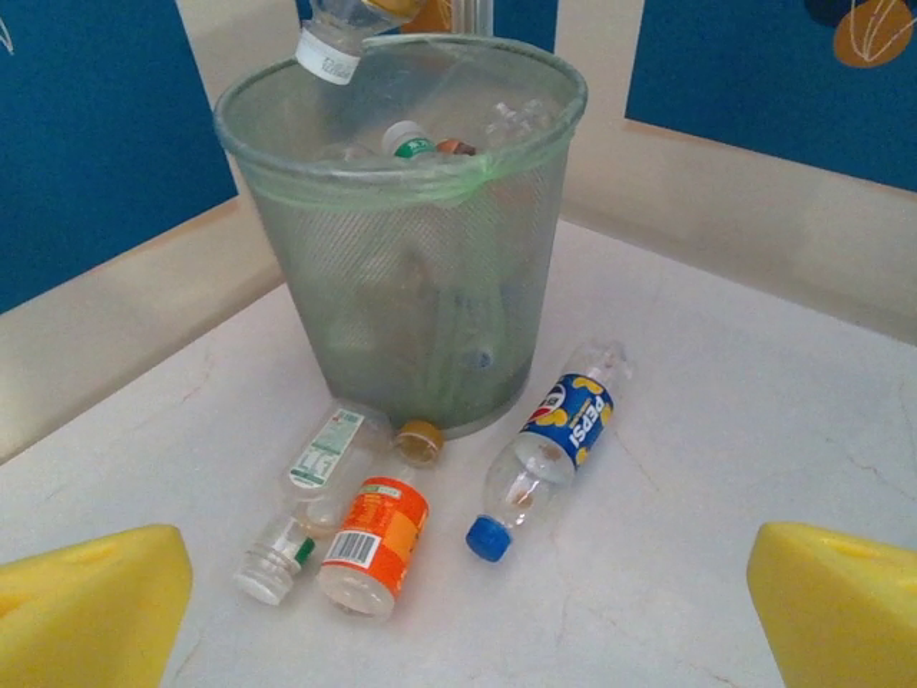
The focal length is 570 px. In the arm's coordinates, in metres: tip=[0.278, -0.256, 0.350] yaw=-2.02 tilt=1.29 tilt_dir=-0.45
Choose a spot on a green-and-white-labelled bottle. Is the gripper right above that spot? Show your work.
Green-and-white-labelled bottle: pixel (325, 449)
Where the gripper would land: below the picture
Gap right in the picture ≈ -0.118 m
Gap up in the picture ≈ 0.231 m
Picture right, in the arm's axes = (cos(yaw), sin(yaw)) = (cos(-2.02), sin(-2.02)) = (-0.434, -0.901)
Picture up, in the arm's axes = (-sin(yaw), cos(yaw)) = (0.901, -0.434)
Move = gap right × picture right + gap up × picture up = -0.118 × (-0.434, -0.901) + 0.231 × (0.901, -0.434) = (0.259, 0.006) m
Target = tip + move = (0.278, -0.256) + (0.259, 0.006) = (0.537, -0.250) m
Length of the move = √(0.259² + 0.006²) = 0.259 m
Lined up (within 0.02 m)? 0.259 ≥ 0.02, so no
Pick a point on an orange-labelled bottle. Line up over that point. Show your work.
Orange-labelled bottle: pixel (376, 538)
Where the gripper would land: below the picture
Gap right in the picture ≈ -0.071 m
Gap up in the picture ≈ 0.154 m
Picture right, in the arm's axes = (cos(yaw), sin(yaw)) = (cos(-2.02), sin(-2.02)) = (-0.434, -0.901)
Picture up, in the arm's axes = (-sin(yaw), cos(yaw)) = (0.901, -0.434)
Move = gap right × picture right + gap up × picture up = -0.071 × (-0.434, -0.901) + 0.154 × (0.901, -0.434) = (0.170, -0.003) m
Target = tip + move = (0.278, -0.256) + (0.170, -0.003) = (0.448, -0.259) m
Length of the move = √(0.170² + (-0.003)²) = 0.170 m
Lined up already (within 0.02 m)? 0.170 ≥ 0.02, so no
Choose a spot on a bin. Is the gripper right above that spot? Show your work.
Bin: pixel (417, 274)
Where the gripper would land: below the picture
Gap right in the picture ≈ -0.034 m
Gap up in the picture ≈ 0.261 m
Picture right, in the arm's axes = (cos(yaw), sin(yaw)) = (cos(-2.02), sin(-2.02)) = (-0.434, -0.901)
Picture up, in the arm's axes = (-sin(yaw), cos(yaw)) = (0.901, -0.434)
Move = gap right × picture right + gap up × picture up = -0.034 × (-0.434, -0.901) + 0.261 × (0.901, -0.434) = (0.250, -0.083) m
Target = tip + move = (0.278, -0.256) + (0.250, -0.083) = (0.528, -0.339) m
Length of the move = √(0.250² + (-0.083)²) = 0.263 m
Lined up (within 0.02 m)? 0.263 ≥ 0.02, so no
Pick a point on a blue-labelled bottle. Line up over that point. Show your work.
Blue-labelled bottle: pixel (562, 432)
Where the gripper would land: below the picture
Gap right in the picture ≈ 0.070 m
Gap up in the picture ≈ 0.242 m
Picture right, in the arm's axes = (cos(yaw), sin(yaw)) = (cos(-2.02), sin(-2.02)) = (-0.434, -0.901)
Picture up, in the arm's axes = (-sin(yaw), cos(yaw)) = (0.901, -0.434)
Move = gap right × picture right + gap up × picture up = 0.070 × (-0.434, -0.901) + 0.242 × (0.901, -0.434) = (0.188, -0.168) m
Target = tip + move = (0.278, -0.256) + (0.188, -0.168) = (0.466, -0.424) m
Length of the move = √(0.188² + (-0.168)²) = 0.252 m
Lined up already (within 0.02 m)? 0.252 ≥ 0.02, so no
